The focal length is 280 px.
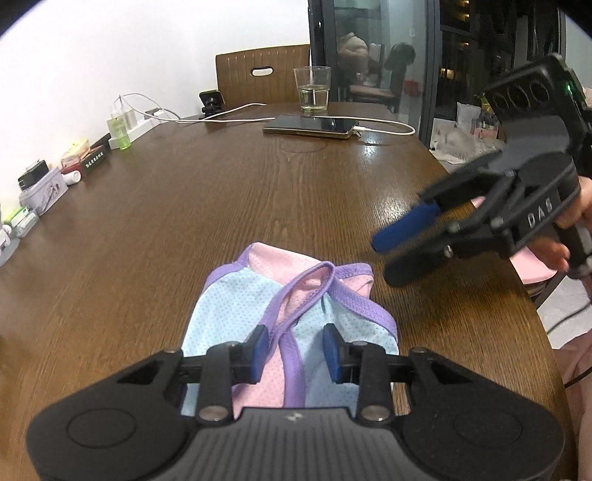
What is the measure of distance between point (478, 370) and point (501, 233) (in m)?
0.095

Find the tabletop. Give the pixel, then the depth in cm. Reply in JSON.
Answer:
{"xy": [259, 192], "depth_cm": 30.5}

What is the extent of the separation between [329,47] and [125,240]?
4.570 ft

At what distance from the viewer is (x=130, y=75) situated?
632 millimetres

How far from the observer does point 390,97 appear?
1365 millimetres

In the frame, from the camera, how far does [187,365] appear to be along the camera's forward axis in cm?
8.9

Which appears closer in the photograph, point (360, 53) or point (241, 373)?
point (241, 373)

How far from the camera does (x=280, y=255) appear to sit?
209 mm

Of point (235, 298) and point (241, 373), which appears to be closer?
point (241, 373)

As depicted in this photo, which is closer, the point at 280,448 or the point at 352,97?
the point at 280,448

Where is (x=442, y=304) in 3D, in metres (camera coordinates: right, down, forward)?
(0.111, 0.029, 0.186)

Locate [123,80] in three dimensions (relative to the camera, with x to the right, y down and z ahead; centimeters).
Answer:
(-56.2, -60.8, 60.7)

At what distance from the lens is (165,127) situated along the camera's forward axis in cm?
61.8

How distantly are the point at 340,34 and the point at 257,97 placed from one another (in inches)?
28.04

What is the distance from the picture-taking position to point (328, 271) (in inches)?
7.50

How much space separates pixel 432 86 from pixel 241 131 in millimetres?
1351

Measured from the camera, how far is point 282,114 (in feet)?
1.808

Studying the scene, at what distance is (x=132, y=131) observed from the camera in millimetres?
565
